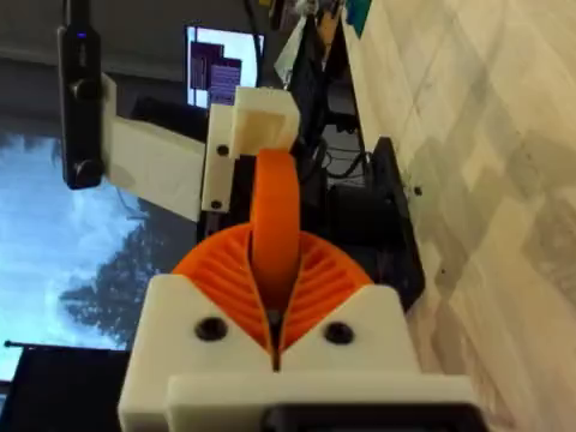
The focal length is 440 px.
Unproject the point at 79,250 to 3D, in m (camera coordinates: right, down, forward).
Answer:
(-1.144, 0.188, 2.353)

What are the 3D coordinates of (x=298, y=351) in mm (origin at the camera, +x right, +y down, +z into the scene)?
(2, 33, 107)

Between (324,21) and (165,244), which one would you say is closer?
(324,21)

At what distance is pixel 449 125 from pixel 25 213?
8.445 ft

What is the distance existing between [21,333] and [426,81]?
7.453ft

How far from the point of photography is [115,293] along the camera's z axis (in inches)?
89.87

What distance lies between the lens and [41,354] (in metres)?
1.607

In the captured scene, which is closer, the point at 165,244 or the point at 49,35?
the point at 165,244

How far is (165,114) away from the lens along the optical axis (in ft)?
1.156

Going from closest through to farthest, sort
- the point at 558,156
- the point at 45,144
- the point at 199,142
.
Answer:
the point at 558,156 < the point at 199,142 < the point at 45,144

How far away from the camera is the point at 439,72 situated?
397 mm

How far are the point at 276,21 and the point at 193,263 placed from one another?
2253 mm

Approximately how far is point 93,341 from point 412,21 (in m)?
2.144

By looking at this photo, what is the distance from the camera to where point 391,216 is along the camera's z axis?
0.428 metres

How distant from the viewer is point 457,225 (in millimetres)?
339

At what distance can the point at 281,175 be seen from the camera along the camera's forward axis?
15.6cm

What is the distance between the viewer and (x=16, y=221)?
2342 millimetres

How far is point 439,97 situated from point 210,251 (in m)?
0.314

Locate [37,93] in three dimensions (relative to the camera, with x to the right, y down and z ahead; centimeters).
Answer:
(-167.8, -82.6, 284.0)

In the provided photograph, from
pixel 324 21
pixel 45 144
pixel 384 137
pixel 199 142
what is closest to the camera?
pixel 199 142

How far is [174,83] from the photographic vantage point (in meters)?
3.094

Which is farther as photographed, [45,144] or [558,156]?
[45,144]

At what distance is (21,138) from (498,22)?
9.678ft
